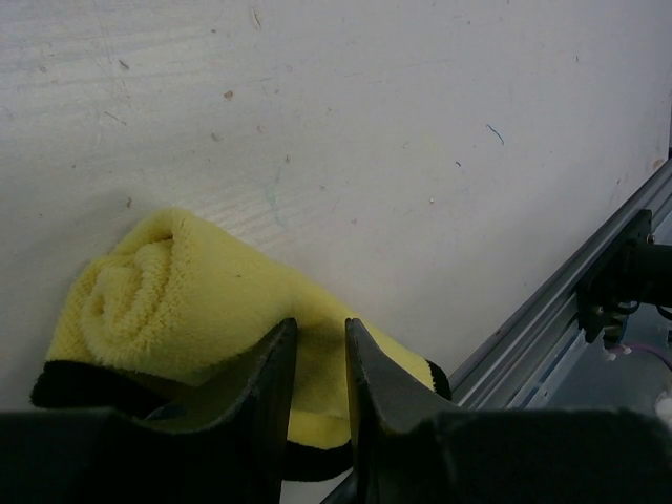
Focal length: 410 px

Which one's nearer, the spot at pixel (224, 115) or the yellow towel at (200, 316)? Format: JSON {"estimate": "yellow towel at (200, 316)"}
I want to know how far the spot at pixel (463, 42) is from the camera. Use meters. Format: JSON {"estimate_m": 0.222}
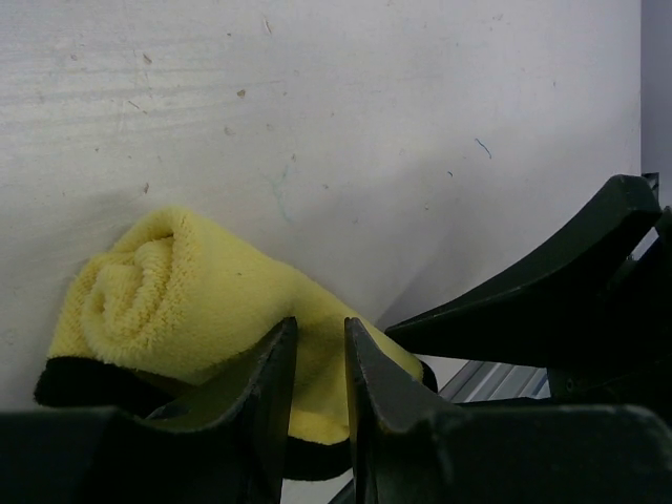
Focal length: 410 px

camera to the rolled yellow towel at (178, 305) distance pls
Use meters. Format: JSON {"estimate_m": 0.109}
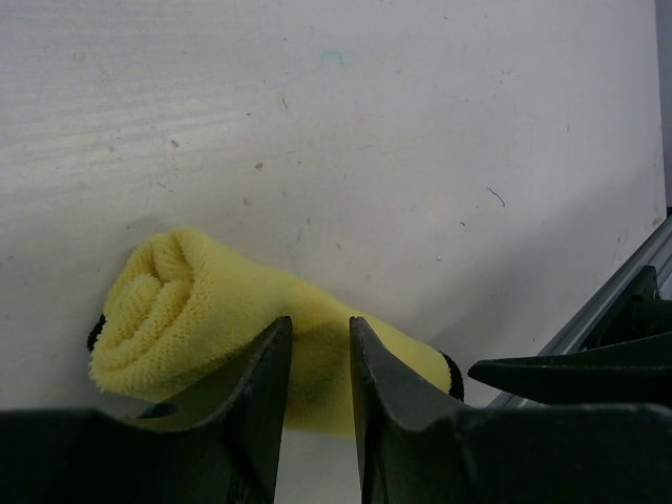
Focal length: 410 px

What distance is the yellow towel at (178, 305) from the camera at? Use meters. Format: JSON {"estimate_m": 0.121}
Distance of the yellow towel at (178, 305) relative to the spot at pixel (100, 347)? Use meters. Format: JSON {"estimate_m": 0.025}
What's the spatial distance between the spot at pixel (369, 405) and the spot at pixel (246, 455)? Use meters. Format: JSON {"estimate_m": 0.024}
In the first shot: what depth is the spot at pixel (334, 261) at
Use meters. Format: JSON {"estimate_m": 0.182}
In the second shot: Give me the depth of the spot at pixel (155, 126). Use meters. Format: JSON {"estimate_m": 0.130}
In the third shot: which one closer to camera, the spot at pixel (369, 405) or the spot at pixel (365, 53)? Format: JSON {"estimate": "spot at pixel (369, 405)"}
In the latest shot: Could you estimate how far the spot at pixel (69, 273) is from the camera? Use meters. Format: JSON {"estimate_m": 0.122}
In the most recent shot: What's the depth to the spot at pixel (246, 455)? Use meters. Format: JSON {"estimate_m": 0.073}
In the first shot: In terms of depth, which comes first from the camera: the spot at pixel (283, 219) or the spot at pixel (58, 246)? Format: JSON {"estimate": "spot at pixel (58, 246)"}
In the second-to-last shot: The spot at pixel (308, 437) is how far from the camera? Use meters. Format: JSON {"estimate_m": 0.156}
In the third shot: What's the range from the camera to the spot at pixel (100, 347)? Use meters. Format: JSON {"estimate_m": 0.118}
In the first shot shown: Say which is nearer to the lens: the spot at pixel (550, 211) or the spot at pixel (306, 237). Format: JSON {"estimate": "spot at pixel (306, 237)"}
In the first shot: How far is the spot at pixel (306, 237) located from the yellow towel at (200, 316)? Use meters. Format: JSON {"estimate_m": 0.067}
